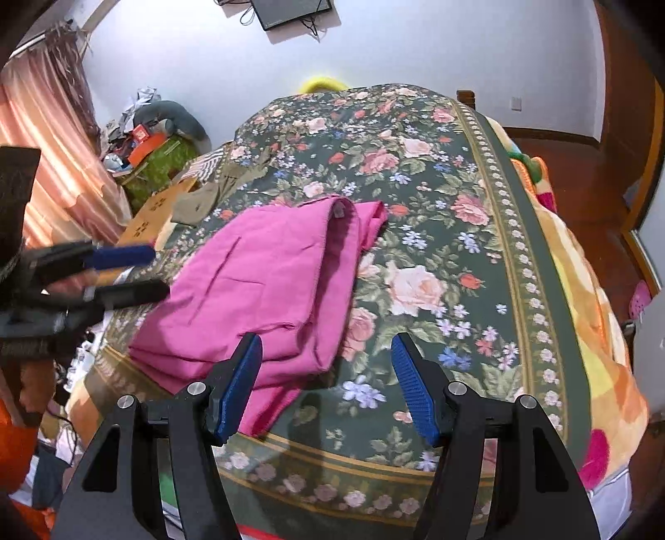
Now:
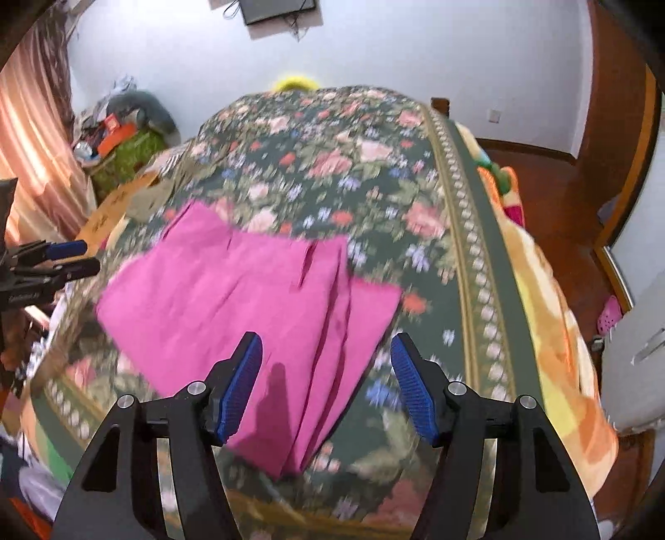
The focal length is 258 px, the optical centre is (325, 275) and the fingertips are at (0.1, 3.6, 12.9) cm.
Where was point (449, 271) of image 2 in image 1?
[496, 253]
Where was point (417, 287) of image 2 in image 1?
[470, 269]
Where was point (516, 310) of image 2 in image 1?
[555, 285]
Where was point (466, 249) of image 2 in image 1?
[508, 233]
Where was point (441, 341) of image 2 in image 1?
[496, 312]
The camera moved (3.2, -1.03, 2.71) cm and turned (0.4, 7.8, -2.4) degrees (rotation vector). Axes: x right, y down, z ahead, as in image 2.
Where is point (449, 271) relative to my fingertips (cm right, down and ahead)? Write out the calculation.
Match in image 1: (496, 253)
Lens distortion: too large to triangulate
Depth by eye ~ 21.5 cm
Right of the camera ~ 11.3 cm
Down from the camera ~ -0.4 cm
From the fingertips = (right, down, depth) - fingertips = (11.3, -0.4, 21.5) - (0.1, 3.6, 12.9) = (11.2, -4.0, 8.6) cm
Would the fingertips close on that exact spot? no
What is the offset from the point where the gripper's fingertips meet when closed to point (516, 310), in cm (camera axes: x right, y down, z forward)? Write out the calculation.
Match in image 1: (555, 285)
Lens distortion: too large to triangulate
Depth by eye ~ 17.5 cm
Right of the camera ~ 16.5 cm
Down from the camera ~ 3.0 cm
From the fingertips = (right, down, depth) - fingertips = (16.5, 3.0, 17.5) - (0.1, 3.6, 12.9) = (16.4, -0.6, 4.6) cm
Would the fingertips close on that exact spot? no
